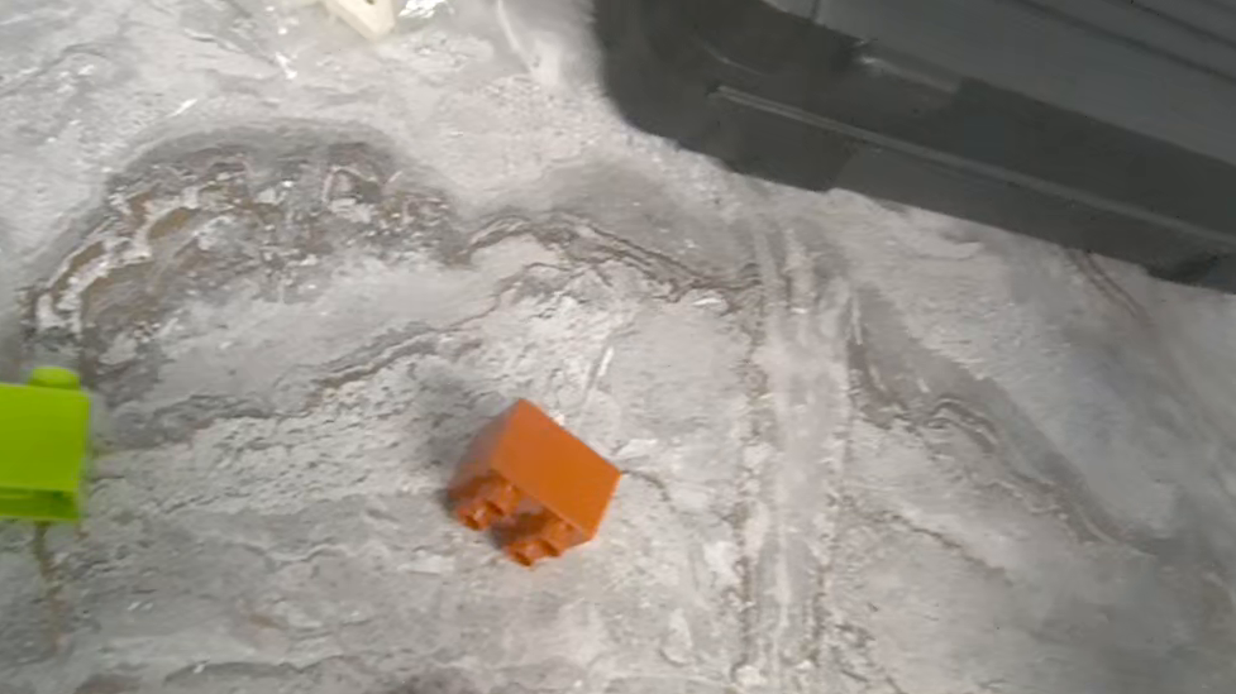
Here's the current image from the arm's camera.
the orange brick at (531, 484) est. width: 1.4 inches
